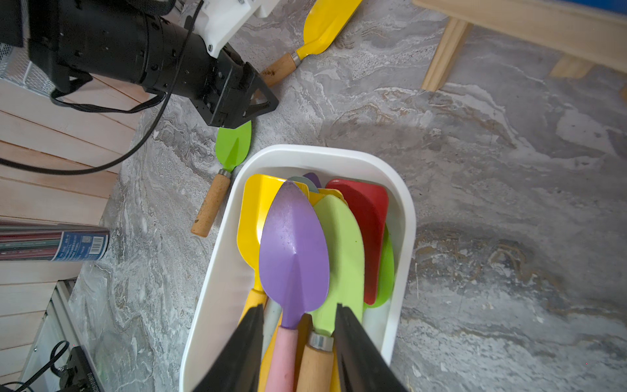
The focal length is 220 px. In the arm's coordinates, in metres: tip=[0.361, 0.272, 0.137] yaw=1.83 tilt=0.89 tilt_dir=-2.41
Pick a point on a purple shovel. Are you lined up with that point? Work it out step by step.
Purple shovel: pixel (292, 245)
Going straight down, the gripper lands at: (353, 297)
Gap right in the picture ~ -0.032 m
Gap up in the picture ~ 0.033 m
Picture right, in the arm's axes = (cos(yaw), sin(yaw)) = (cos(1.83), sin(1.83)) = (-0.256, 0.967)
Picture up, in the arm's axes = (-sin(yaw), cos(yaw)) = (-0.967, -0.256)
Move = gap right * picture right + gap up * picture up = -0.032 * (-0.256, 0.967) + 0.033 * (-0.967, -0.256) = (-0.024, -0.039) m
Target = tip + move = (0.361, 0.272) + (-0.024, -0.039) = (0.337, 0.233) m
Distance to move = sqrt((-0.024)**2 + (-0.039)**2) = 0.046 m
Lined up (within 0.02 m)? 0.046 >= 0.02, so no
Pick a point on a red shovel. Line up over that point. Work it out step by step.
Red shovel: pixel (366, 196)
Going straight down, the gripper lands at: (353, 297)
Gap right in the picture ~ 0.012 m
Gap up in the picture ~ 0.072 m
Picture right, in the arm's axes = (cos(yaw), sin(yaw)) = (cos(1.83), sin(1.83)) = (-0.256, 0.967)
Picture up, in the arm's axes = (-sin(yaw), cos(yaw)) = (-0.967, -0.256)
Move = gap right * picture right + gap up * picture up = 0.012 * (-0.256, 0.967) + 0.072 * (-0.967, -0.256) = (-0.073, -0.007) m
Target = tip + move = (0.361, 0.272) + (-0.073, -0.007) = (0.288, 0.265) m
Distance to move = sqrt((-0.073)**2 + (-0.007)**2) = 0.073 m
Lined up before the move (within 0.02 m)? 0.073 >= 0.02, so no
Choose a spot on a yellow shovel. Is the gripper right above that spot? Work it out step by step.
Yellow shovel: pixel (329, 15)
Going straight down, the gripper lands at: (353, 297)
Gap right in the picture ~ -0.015 m
Gap up in the picture ~ 0.294 m
Picture right, in the arm's axes = (cos(yaw), sin(yaw)) = (cos(1.83), sin(1.83)) = (-0.256, 0.967)
Picture up, in the arm's axes = (-sin(yaw), cos(yaw)) = (-0.967, -0.256)
Move = gap right * picture right + gap up * picture up = -0.015 * (-0.256, 0.967) + 0.294 * (-0.967, -0.256) = (-0.280, -0.090) m
Target = tip + move = (0.361, 0.272) + (-0.280, -0.090) = (0.081, 0.182) m
Distance to move = sqrt((-0.280)**2 + (-0.090)**2) = 0.294 m
Lined up (within 0.02 m)? 0.294 >= 0.02, so no
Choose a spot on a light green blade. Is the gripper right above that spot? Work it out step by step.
Light green blade: pixel (233, 139)
Going straight down, the gripper lands at: (353, 297)
Gap right in the picture ~ -0.174 m
Gap up in the picture ~ 0.184 m
Picture right, in the arm's axes = (cos(yaw), sin(yaw)) = (cos(1.83), sin(1.83)) = (-0.256, 0.967)
Picture up, in the arm's axes = (-sin(yaw), cos(yaw)) = (-0.967, -0.256)
Move = gap right * picture right + gap up * picture up = -0.174 * (-0.256, 0.967) + 0.184 * (-0.967, -0.256) = (-0.133, -0.215) m
Target = tip + move = (0.361, 0.272) + (-0.133, -0.215) = (0.228, 0.057) m
Distance to move = sqrt((-0.133)**2 + (-0.215)**2) = 0.253 m
Lined up (within 0.02 m)? 0.253 >= 0.02, so no
